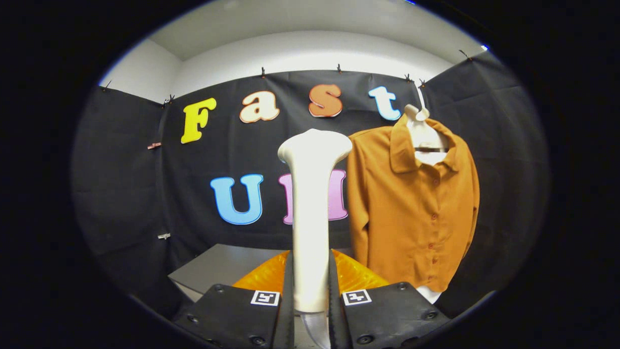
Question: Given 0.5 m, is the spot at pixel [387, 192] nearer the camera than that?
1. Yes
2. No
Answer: 1.

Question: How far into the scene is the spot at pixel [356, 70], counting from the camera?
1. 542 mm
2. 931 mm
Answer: 2.

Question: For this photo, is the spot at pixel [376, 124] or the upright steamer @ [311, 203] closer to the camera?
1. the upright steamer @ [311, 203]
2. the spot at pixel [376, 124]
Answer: 1.

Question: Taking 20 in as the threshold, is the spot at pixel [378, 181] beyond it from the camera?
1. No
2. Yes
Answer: 1.

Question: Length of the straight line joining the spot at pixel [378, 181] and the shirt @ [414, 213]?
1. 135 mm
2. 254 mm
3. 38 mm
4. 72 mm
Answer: 1.

